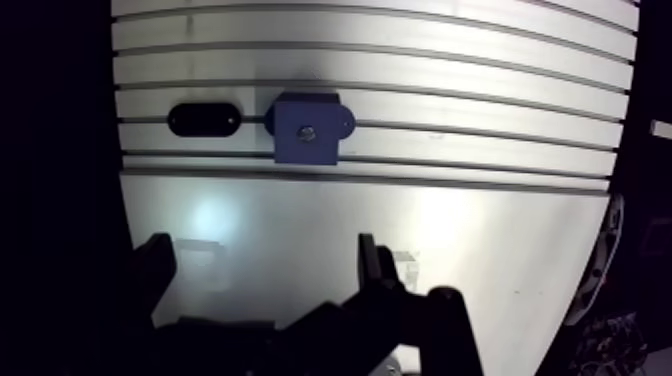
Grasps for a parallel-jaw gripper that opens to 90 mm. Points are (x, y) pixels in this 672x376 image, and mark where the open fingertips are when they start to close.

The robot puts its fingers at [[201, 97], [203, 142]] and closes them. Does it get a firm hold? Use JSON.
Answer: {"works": true}

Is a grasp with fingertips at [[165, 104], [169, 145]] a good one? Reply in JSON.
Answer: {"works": false, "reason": "slips"}

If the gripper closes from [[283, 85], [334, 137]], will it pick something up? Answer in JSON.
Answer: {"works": false, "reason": "finger_hits_object"}

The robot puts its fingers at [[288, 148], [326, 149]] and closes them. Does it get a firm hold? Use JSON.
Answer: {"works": false, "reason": "too_narrow"}

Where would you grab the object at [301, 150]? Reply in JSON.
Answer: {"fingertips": [[271, 126], [345, 129]]}

